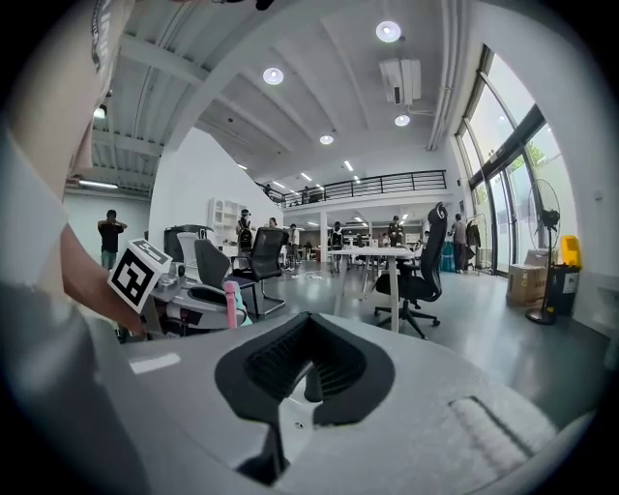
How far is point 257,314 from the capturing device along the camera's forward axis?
137.7 centimetres

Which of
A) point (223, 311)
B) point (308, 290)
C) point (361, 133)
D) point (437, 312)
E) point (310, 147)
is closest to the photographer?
point (223, 311)

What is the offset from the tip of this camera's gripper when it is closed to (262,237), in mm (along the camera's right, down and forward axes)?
(-478, -129, 1360)

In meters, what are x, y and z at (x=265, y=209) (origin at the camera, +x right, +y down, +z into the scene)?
(-1.423, -1.142, 4.538)

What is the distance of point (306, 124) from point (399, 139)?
12.423ft

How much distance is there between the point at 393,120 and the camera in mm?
3979

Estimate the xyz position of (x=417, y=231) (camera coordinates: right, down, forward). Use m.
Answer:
(5.465, -0.669, 6.458)

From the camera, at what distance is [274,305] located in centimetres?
173.6

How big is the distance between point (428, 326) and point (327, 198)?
19.161ft

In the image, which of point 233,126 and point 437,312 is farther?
point 233,126

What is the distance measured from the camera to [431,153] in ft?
13.40

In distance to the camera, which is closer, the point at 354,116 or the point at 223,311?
the point at 223,311

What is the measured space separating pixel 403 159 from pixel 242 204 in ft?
19.66

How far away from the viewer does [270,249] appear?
5.415 feet

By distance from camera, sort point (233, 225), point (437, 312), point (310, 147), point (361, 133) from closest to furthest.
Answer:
point (437, 312)
point (233, 225)
point (361, 133)
point (310, 147)

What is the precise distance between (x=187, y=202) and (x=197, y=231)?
128.6 cm

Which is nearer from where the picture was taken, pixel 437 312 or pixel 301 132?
pixel 437 312

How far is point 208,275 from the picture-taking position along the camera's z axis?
3.464 ft

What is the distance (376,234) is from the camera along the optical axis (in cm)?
659.5

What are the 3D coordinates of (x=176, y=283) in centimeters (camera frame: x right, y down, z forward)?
(-18.3, 5.4, 15.7)

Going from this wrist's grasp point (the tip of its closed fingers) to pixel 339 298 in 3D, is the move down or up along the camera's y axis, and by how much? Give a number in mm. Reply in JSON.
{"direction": "down", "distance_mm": 351}

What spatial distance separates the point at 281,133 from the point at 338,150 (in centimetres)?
260.4

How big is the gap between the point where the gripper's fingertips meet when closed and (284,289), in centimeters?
247.9

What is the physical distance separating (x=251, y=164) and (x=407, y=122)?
287.33 inches

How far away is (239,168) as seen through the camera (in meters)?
3.61

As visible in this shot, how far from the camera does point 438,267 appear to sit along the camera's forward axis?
94.1 cm

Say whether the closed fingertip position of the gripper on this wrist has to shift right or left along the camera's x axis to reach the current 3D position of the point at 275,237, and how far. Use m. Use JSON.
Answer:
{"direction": "left", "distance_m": 0.384}
